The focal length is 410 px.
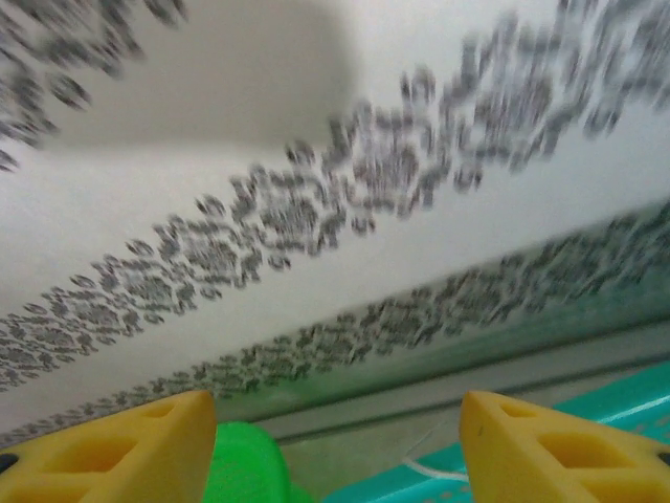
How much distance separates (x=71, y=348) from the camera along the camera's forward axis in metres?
0.336

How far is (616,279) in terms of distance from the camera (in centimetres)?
26.1

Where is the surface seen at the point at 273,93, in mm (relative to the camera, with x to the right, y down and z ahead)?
(-25, -65, 166)

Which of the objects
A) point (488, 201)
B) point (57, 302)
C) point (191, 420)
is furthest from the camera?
point (57, 302)

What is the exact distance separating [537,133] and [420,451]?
253 mm

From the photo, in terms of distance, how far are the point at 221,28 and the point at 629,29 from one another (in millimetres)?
146

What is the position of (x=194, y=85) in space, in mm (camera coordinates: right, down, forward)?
(-56, -68, 163)

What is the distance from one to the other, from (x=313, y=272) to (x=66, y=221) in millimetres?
141

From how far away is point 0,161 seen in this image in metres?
0.191

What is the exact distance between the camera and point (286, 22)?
14.5 cm

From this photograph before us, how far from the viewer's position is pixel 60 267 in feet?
0.830

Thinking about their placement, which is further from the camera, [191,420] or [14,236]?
[14,236]

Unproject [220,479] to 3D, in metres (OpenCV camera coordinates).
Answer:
(-0.093, 0.180, 0.330)

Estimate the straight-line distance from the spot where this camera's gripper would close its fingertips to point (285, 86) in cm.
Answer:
12.6

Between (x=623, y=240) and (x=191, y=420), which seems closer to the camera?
(x=191, y=420)

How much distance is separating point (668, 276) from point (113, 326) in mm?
383

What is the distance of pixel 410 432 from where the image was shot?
337mm

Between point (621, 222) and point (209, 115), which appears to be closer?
point (209, 115)

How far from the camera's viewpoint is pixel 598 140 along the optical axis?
0.182m

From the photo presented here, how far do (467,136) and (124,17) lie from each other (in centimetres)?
14.2

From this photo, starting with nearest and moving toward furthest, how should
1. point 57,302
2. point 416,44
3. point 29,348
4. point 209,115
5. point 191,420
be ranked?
1. point 191,420
2. point 416,44
3. point 209,115
4. point 57,302
5. point 29,348

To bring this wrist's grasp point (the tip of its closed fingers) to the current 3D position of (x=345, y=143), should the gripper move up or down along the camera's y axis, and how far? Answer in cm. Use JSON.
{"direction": "up", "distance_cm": 8.6}

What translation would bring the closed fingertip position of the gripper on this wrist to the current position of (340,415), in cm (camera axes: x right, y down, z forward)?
(0.4, 11.3, 28.9)

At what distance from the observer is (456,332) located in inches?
12.26

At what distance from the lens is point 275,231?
8.98 inches

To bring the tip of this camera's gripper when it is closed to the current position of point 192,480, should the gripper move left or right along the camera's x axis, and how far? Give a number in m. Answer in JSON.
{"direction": "left", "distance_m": 0.029}

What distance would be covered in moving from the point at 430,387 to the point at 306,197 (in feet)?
0.724
